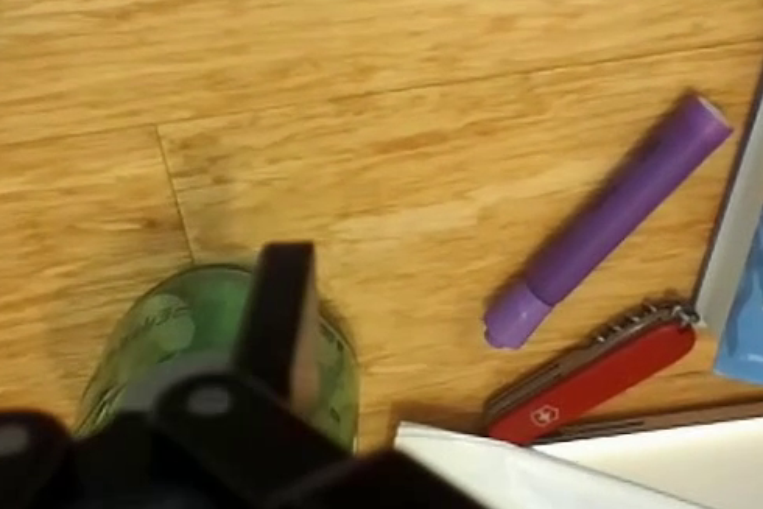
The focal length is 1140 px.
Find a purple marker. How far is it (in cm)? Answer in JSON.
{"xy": [689, 133], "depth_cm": 38.7}
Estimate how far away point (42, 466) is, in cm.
10.3
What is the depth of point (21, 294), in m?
0.43
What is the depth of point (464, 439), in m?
0.44
